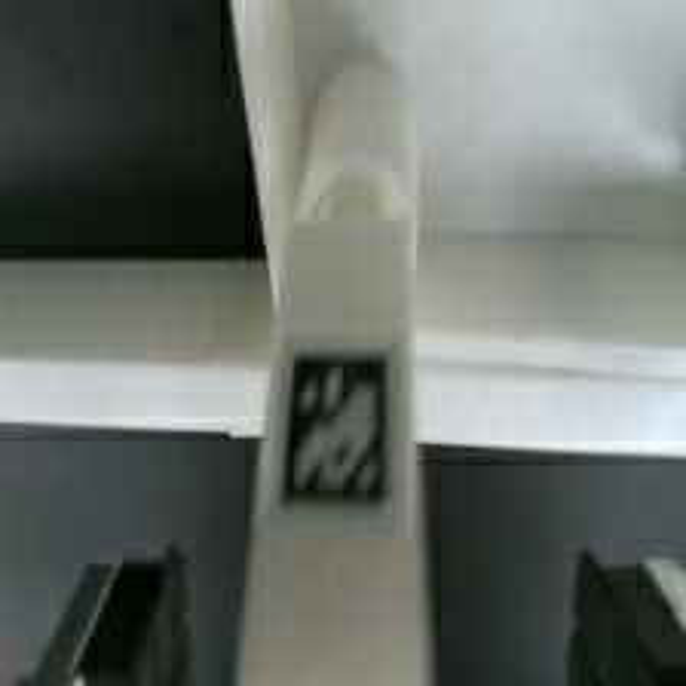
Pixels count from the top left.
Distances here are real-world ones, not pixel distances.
[INFO] straight-line distance point (x=179, y=326) to point (x=154, y=497): 112 millimeters.
[INFO] straight-line distance point (x=568, y=470) to point (x=500, y=607): 78 millimeters.
[INFO] straight-line distance point (x=99, y=157) to point (x=160, y=479): 116 millimeters.
